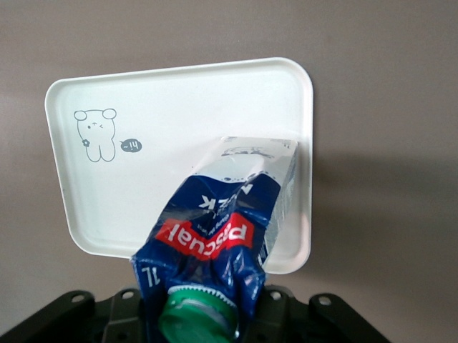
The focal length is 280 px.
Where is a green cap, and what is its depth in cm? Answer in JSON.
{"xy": [195, 317], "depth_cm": 10.1}
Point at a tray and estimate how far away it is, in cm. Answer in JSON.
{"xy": [131, 132], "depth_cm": 31.7}
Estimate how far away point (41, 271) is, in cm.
41.4
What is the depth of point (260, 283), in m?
0.108
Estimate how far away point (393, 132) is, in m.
0.248
